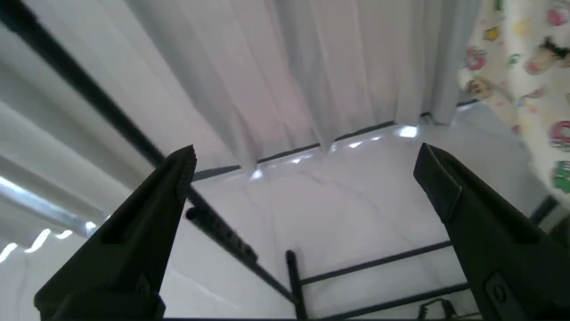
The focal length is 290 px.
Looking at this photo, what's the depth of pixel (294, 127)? Roughly 133 cm
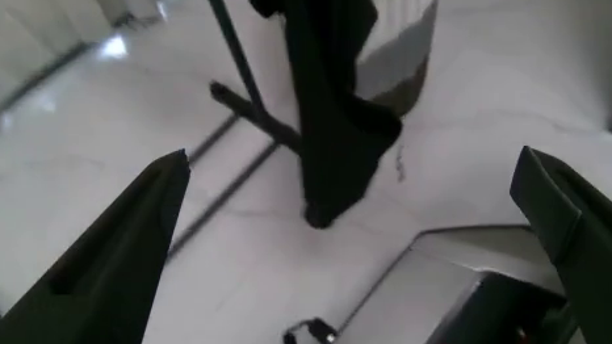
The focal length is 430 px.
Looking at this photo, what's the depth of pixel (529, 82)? Roughly 98 cm
